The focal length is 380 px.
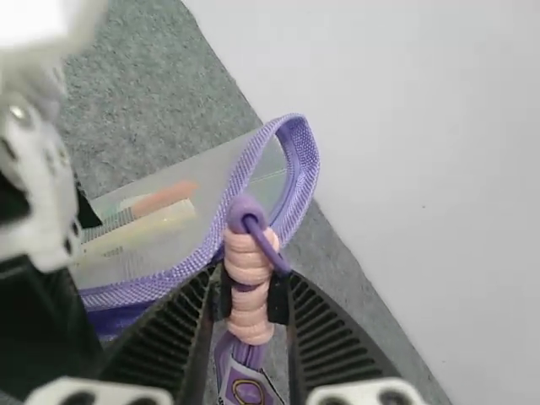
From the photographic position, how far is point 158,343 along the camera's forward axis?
0.288 feet

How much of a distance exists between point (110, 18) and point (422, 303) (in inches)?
21.18

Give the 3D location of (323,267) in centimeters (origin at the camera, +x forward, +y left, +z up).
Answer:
(49.2, -5.9, -8.2)

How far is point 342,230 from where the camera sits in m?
0.557

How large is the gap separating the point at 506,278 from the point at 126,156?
46.3 centimetres

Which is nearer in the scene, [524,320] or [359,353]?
[359,353]

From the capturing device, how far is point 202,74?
0.496 m

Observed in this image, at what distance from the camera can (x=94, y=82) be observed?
0.376 metres

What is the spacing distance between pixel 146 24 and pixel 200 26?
99 mm

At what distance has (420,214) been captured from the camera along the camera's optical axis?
497 mm

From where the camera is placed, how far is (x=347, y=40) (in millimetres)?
459

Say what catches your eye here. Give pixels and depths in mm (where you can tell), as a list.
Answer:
- white wall (406, 170): 484 mm
- purple zip band (291, 164)

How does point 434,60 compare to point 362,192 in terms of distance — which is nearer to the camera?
point 434,60

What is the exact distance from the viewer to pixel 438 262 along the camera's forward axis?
50.9cm

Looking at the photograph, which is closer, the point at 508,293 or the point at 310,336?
the point at 310,336

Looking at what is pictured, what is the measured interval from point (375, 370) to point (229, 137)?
0.421m

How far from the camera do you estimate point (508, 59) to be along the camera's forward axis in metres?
0.394

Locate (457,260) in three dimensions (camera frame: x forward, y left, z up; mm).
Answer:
(495, -233, -74)
